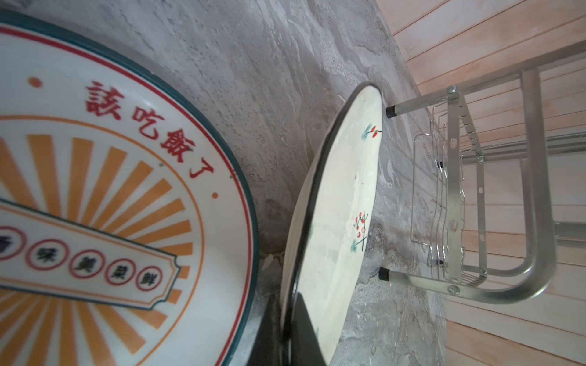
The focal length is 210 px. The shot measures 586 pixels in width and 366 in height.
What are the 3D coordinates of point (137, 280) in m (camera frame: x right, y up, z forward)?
(-0.073, -0.042, 0.100)

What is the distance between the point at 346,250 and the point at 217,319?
0.103 meters

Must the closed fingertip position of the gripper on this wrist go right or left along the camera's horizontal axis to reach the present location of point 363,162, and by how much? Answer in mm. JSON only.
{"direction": "right", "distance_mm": 63}

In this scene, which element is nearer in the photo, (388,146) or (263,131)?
(263,131)

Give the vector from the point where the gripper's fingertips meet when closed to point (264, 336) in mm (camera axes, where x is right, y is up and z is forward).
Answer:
(-7, 4, -25)

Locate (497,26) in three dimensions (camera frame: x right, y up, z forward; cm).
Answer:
(33.1, 23.9, 32.4)

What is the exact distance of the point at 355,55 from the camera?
0.859 ft

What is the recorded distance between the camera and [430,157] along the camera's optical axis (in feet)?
1.561

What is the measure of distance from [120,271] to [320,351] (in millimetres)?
95

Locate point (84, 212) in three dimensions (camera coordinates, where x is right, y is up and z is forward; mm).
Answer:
(-88, -10, 89)

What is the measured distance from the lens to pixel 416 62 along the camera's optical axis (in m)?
0.397

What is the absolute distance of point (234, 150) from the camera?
14.3 cm

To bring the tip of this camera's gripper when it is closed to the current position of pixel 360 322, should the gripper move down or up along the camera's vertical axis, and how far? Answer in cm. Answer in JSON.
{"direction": "down", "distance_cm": 9.8}

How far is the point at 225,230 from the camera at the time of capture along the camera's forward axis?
125 mm

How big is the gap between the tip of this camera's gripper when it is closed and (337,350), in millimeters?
169

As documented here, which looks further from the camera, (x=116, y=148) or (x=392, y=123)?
(x=392, y=123)

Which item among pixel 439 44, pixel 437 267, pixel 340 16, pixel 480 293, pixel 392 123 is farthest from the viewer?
pixel 437 267

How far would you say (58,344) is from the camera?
0.082 metres

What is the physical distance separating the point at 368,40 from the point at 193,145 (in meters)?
0.297

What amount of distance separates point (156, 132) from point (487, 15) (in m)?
0.478

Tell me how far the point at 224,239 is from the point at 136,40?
0.112m

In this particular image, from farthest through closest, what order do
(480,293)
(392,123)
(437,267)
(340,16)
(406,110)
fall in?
(437,267)
(392,123)
(406,110)
(340,16)
(480,293)

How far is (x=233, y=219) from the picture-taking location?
5.00 inches

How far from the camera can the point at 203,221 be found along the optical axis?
0.395 ft

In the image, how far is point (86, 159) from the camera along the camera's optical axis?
0.293 feet

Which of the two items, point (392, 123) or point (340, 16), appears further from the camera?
point (392, 123)

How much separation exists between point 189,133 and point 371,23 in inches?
12.64
